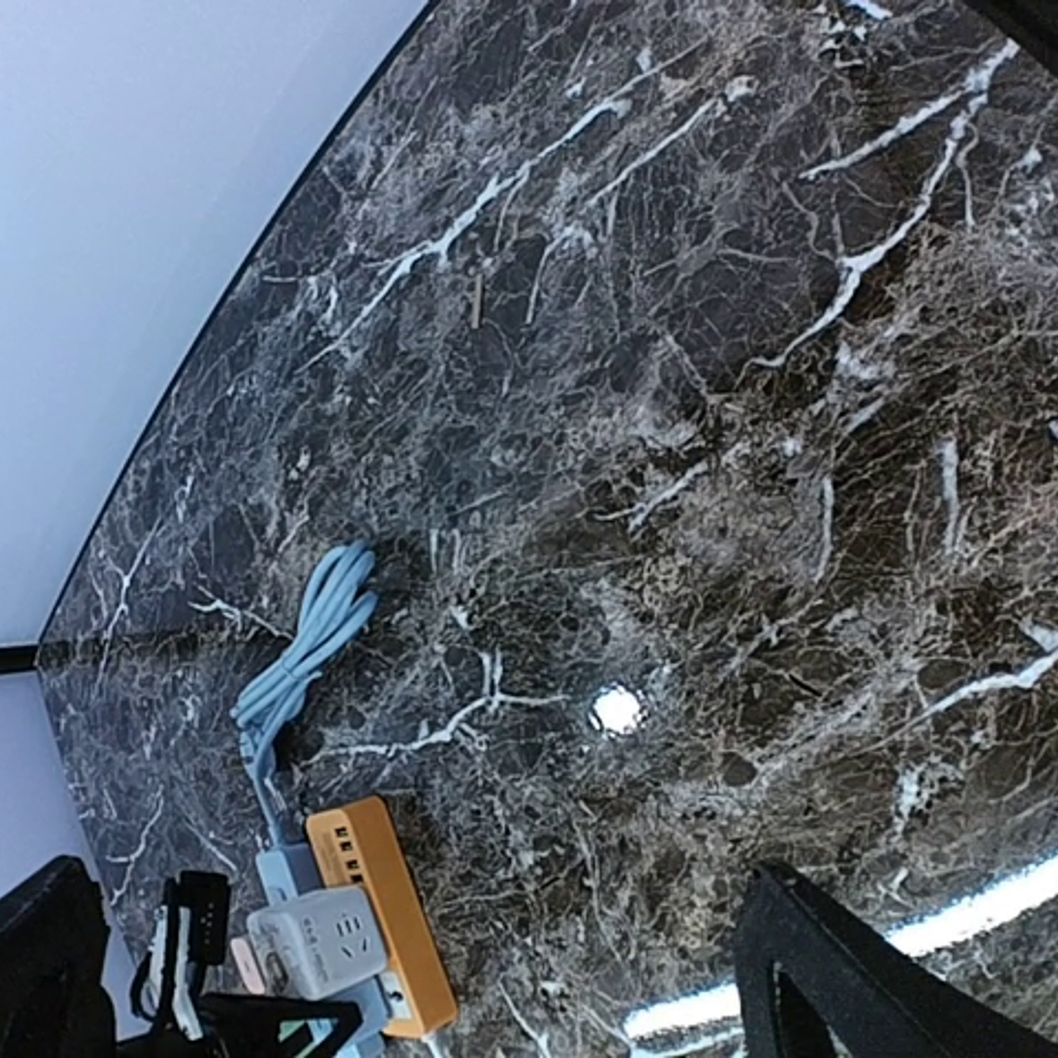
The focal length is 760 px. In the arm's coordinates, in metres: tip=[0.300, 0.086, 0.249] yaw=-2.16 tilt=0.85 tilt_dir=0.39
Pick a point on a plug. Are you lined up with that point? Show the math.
Plug: pixel (322, 944)
Spot straight below the gripper: (839, 651)
Error right in the image: about -0.234 m
Error up in the image: about -0.183 m
Image right, in the arm's axes = (cos(yaw), sin(yaw)) = (cos(-2.16), sin(-2.16)) = (-0.556, -0.831)
Image up, in the arm's axes = (-sin(yaw), cos(yaw)) = (0.831, -0.556)
Move = error right * image right + error up * image up = -0.234 * (-0.556, -0.831) + (-0.183) * (0.831, -0.556) = (-0.022, 0.296) m
New position = tip + move = (0.300, 0.086) + (-0.022, 0.296) = (0.278, 0.382) m
Distance to move = sqrt((-0.022)^2 + 0.296^2) = 0.297 m
Lined up (within 0.02 m)? 0.297 >= 0.02, so no
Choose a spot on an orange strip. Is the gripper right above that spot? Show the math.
Orange strip: pixel (386, 915)
Spot straight below the gripper: (839, 651)
Error right in the image: about -0.232 m
Error up in the image: about -0.182 m
Image right, in the arm's axes = (cos(yaw), sin(yaw)) = (cos(-2.16), sin(-2.16)) = (-0.556, -0.831)
Image up, in the arm's axes = (-sin(yaw), cos(yaw)) = (0.831, -0.556)
Move = error right * image right + error up * image up = -0.232 * (-0.556, -0.831) + (-0.182) * (0.831, -0.556) = (-0.022, 0.294) m
New position = tip + move = (0.300, 0.086) + (-0.022, 0.294) = (0.278, 0.380) m
Distance to move = sqrt((-0.022)^2 + 0.294^2) = 0.295 m
Lined up (within 0.02 m)? 0.295 >= 0.02, so no
